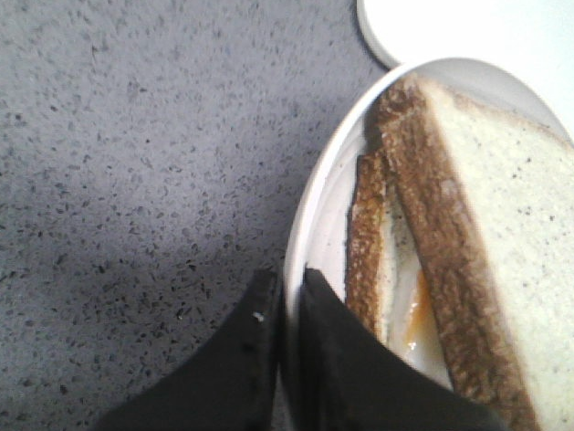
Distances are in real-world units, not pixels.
- spatial distance the spot at pixel x=130, y=124 to the spot at pixel x=180, y=191: 3 cm
- depth of the spot at pixel x=130, y=124: 17 cm
- the spot at pixel x=161, y=23 vs the spot at pixel x=130, y=368 depth delta: 3 cm
- the spot at pixel x=515, y=321 range from camera: 14 cm
- distance camera to the spot at pixel x=506, y=283: 14 cm
- the spot at pixel x=407, y=410 depth value: 6 cm
- the spot at pixel x=180, y=191 depth (from camera): 18 cm
